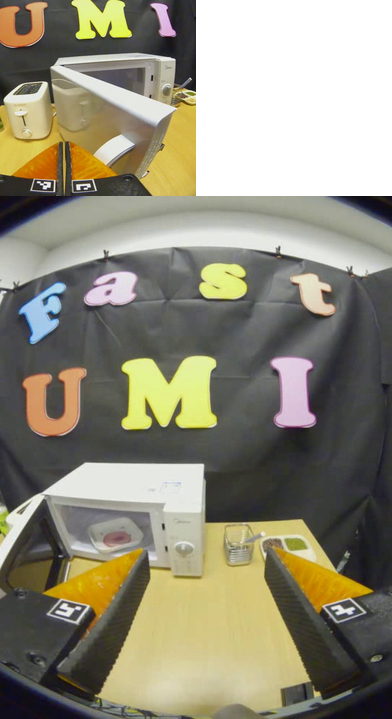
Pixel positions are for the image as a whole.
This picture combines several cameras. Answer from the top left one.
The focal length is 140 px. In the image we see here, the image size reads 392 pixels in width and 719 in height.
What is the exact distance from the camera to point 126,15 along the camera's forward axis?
28.67 inches

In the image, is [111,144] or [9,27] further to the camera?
[9,27]

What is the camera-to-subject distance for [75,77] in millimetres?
232

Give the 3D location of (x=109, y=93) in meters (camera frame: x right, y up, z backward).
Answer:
(0.014, 0.005, -0.159)

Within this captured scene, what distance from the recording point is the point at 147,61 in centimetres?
42.2

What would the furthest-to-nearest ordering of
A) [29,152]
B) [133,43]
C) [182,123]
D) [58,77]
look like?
1. [133,43]
2. [182,123]
3. [29,152]
4. [58,77]

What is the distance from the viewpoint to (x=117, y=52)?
0.787 metres

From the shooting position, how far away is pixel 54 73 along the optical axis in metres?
0.311

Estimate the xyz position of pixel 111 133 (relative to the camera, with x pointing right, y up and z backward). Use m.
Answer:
(0.016, -0.046, -0.159)

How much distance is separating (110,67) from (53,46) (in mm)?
436

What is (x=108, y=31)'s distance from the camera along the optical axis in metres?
0.736

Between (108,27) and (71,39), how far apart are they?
24.2cm

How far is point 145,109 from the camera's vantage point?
0.121 meters

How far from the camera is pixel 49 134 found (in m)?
0.431

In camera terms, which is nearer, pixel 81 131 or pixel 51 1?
pixel 81 131

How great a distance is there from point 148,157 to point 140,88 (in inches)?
15.13

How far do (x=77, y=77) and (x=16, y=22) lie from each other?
2.129ft
